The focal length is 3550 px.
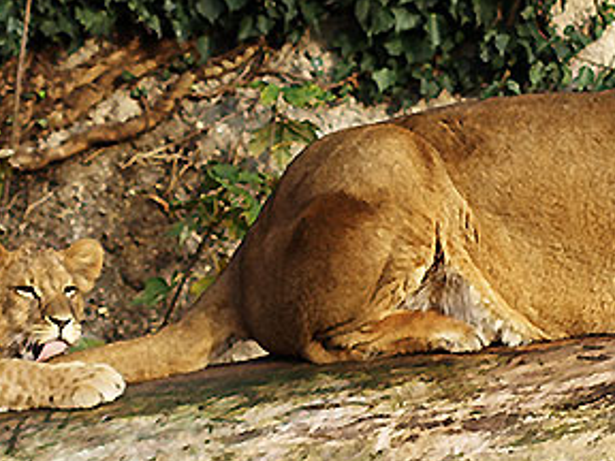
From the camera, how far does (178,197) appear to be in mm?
16693

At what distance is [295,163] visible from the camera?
9.58 metres

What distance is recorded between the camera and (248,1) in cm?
1640

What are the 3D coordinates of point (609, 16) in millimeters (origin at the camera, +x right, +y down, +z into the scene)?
(1475, -1048, 17386)

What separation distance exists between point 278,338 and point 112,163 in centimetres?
778

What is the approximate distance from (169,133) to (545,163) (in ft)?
25.3

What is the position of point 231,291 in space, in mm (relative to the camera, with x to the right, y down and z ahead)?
(-206, 166, 9678)

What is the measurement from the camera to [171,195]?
655 inches

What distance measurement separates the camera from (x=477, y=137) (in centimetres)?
928

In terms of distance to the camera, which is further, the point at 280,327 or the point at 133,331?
the point at 133,331

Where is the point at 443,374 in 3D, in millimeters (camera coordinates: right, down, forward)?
(313, 333, 8199)

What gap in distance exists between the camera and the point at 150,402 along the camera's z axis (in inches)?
330

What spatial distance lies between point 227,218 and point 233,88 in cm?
231

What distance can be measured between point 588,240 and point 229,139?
7.79 meters

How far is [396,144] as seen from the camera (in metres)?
9.02

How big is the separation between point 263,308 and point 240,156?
7.60m

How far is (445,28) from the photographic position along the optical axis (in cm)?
1691

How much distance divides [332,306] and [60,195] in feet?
26.3

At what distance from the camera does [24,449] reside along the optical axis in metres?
8.08
